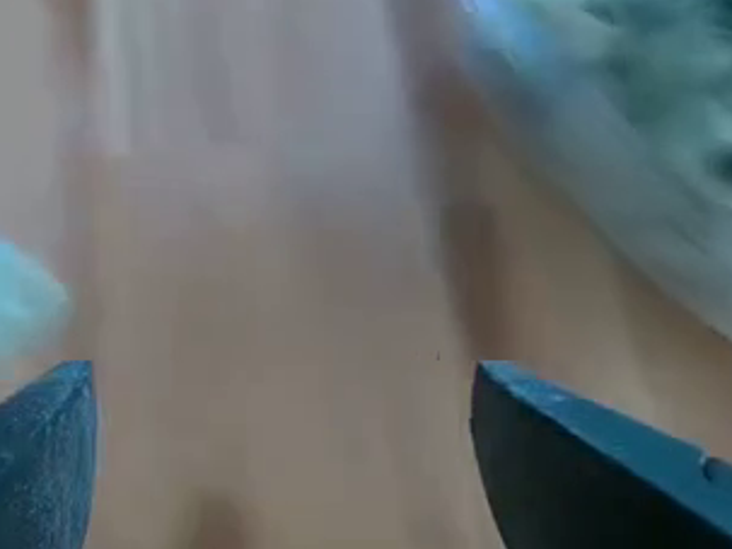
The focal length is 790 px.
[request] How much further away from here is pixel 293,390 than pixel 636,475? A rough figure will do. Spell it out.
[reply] One hundred eighteen millimetres
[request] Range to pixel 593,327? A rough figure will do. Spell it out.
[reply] Two hundred eleven millimetres
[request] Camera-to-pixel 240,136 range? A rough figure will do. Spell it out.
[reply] Two hundred seventeen millimetres
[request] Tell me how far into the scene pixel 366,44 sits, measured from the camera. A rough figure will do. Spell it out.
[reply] Two hundred thirty-two millimetres
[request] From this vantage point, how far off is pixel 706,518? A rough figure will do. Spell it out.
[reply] Seventy millimetres
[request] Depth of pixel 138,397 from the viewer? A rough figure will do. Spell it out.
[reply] One hundred ninety millimetres
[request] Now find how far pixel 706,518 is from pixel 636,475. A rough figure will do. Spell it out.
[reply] Eight millimetres
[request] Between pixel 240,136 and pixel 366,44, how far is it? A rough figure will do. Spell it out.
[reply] Forty-seven millimetres
